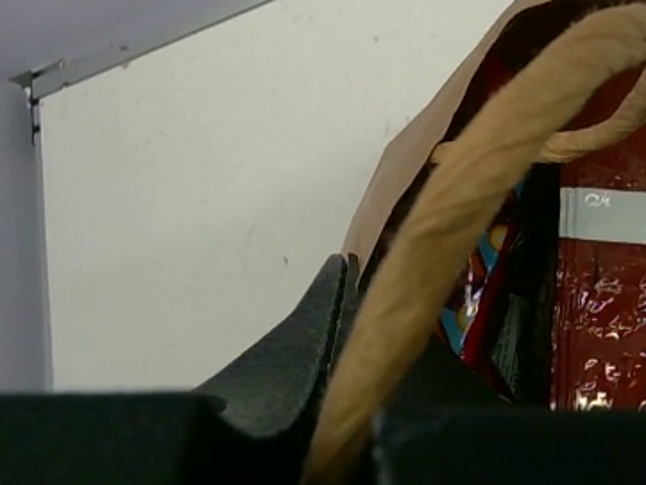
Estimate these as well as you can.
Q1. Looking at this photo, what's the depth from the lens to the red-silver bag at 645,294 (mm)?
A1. 176 mm

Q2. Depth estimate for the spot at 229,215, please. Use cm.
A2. 53.7 cm

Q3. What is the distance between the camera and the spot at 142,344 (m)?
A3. 0.538 m

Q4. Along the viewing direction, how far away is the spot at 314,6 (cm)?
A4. 56.1 cm

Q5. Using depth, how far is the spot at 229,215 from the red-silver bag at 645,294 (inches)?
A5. 15.5 in

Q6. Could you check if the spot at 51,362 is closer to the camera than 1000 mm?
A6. Yes

